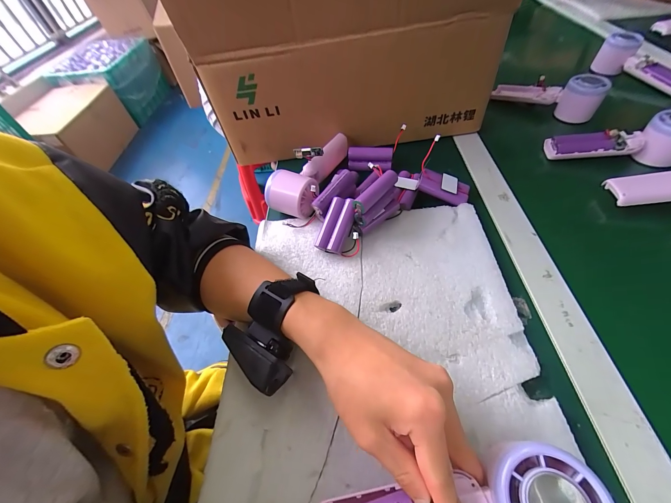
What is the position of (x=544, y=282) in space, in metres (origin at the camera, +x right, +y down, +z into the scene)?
(0.221, 0.033, 0.299)

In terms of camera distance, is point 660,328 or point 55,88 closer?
point 660,328

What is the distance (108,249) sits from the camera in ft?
0.69

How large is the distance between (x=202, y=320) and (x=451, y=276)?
1022mm

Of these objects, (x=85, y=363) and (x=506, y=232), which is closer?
(x=85, y=363)

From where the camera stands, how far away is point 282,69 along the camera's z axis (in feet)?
1.51

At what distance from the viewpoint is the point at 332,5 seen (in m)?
0.27

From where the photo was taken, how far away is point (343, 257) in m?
0.33

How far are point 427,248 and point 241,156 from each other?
1.104 feet

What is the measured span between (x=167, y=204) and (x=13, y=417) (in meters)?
0.18

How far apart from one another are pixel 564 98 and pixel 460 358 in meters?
0.49

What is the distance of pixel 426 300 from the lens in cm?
29.0

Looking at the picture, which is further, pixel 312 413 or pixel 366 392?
pixel 312 413

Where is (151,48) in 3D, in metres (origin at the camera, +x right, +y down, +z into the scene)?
(-1.374, -1.517, 2.106)

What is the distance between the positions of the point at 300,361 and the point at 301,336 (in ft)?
0.20

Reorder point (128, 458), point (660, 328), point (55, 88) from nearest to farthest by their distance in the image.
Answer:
1. point (128, 458)
2. point (660, 328)
3. point (55, 88)

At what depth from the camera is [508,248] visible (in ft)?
1.09

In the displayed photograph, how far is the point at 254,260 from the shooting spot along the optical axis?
0.29 m

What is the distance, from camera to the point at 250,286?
258mm

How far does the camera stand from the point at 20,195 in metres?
0.18

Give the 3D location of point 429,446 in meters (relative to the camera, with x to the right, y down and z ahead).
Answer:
(0.053, 0.110, 0.160)

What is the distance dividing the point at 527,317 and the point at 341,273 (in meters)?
0.19

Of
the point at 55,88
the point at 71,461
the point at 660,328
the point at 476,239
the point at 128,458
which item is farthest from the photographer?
the point at 55,88
